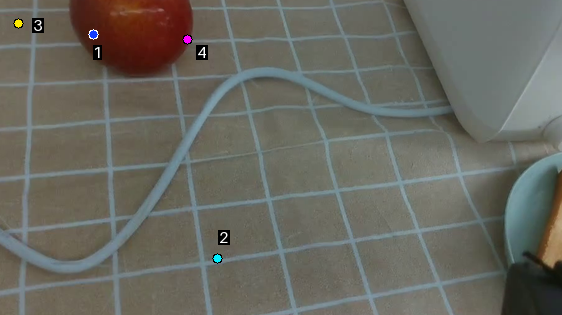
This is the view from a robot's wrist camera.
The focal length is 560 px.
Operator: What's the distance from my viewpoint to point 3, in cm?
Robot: 44 cm
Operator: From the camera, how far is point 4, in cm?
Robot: 41 cm
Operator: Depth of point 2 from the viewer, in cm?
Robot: 35 cm
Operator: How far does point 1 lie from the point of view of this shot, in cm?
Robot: 38 cm
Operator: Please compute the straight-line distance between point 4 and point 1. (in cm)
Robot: 6 cm
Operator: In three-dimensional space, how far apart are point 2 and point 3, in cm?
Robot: 25 cm
